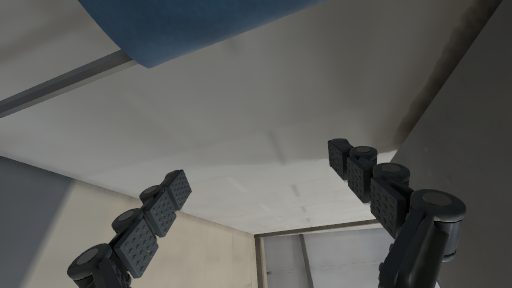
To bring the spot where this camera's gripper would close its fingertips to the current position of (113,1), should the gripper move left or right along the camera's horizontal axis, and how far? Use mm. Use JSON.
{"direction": "left", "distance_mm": 87}

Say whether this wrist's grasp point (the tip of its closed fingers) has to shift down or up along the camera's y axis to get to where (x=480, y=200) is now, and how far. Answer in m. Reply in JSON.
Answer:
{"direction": "down", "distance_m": 0.071}

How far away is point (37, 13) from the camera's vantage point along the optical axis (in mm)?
224

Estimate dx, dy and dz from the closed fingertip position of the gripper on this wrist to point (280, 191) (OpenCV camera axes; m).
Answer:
(0.118, 0.210, 0.730)

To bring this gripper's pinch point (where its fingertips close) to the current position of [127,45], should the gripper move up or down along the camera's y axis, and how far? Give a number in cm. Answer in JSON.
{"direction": "up", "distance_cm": 9.3}

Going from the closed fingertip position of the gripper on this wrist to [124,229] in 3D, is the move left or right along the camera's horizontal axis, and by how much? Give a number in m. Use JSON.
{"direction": "left", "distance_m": 0.067}

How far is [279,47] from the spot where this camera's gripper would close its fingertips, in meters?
0.22

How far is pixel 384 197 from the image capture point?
0.08 m

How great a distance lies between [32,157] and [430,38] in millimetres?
910

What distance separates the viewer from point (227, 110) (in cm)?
39.0

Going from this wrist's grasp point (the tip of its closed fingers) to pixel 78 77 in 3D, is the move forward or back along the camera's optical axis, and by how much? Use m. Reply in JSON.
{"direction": "forward", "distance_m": 0.024}

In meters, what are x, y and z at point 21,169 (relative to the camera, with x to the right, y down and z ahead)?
(-0.634, 0.069, 0.493)

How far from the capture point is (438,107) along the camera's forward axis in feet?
1.08

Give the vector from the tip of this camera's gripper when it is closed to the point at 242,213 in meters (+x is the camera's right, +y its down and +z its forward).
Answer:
(-0.089, 0.439, 1.054)

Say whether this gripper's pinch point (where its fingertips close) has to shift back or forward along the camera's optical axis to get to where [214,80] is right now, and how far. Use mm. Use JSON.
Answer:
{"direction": "forward", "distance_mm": 176}

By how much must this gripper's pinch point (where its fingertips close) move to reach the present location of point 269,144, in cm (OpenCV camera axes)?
(3.8, -1.7, 36.8)

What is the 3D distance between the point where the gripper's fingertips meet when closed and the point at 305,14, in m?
0.23

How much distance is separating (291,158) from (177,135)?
1.152 ft

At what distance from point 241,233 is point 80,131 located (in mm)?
1687

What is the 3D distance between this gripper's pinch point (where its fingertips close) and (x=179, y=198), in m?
0.06
